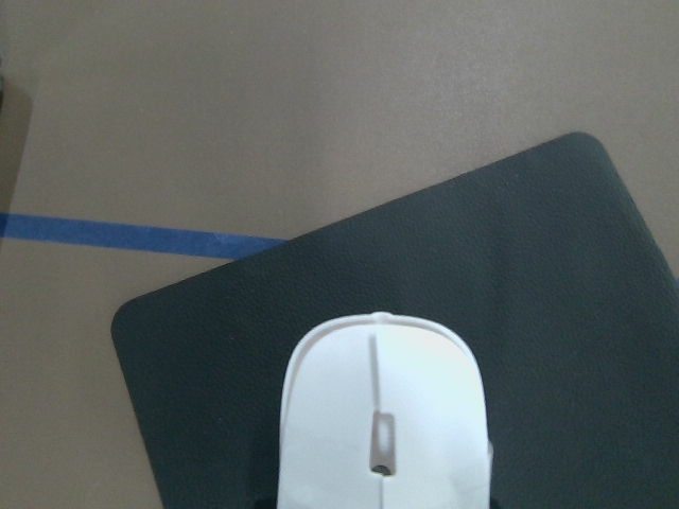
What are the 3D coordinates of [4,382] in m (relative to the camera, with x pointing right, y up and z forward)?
(-0.126, -0.047, 0.184)

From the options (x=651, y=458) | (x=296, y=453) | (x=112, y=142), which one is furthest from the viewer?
(x=112, y=142)

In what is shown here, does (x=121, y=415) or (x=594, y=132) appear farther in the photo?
(x=594, y=132)

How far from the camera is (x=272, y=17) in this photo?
0.702 ft

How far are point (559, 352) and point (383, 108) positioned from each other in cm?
11.9

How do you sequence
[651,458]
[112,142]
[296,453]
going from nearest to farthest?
1. [296,453]
2. [651,458]
3. [112,142]

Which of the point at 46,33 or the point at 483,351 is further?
the point at 46,33

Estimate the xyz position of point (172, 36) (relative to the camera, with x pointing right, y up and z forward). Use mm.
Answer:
(-72, 95, 212)

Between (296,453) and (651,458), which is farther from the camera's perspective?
(651,458)

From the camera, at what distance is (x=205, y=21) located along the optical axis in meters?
0.214

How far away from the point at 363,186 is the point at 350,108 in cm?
3.4

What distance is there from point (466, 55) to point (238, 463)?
0.616 feet

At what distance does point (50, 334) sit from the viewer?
187 mm

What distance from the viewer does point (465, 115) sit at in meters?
0.205

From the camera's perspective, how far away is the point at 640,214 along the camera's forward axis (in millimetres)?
196

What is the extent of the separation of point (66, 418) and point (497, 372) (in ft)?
0.527

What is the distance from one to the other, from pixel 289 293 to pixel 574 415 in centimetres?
11.5

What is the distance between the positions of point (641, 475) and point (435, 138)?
0.486ft

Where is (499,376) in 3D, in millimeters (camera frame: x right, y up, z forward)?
(60, -45, 184)

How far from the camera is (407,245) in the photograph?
0.194m

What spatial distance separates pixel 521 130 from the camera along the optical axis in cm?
20.4

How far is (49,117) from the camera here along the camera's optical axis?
0.205 metres

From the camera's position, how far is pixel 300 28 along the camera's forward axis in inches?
8.38
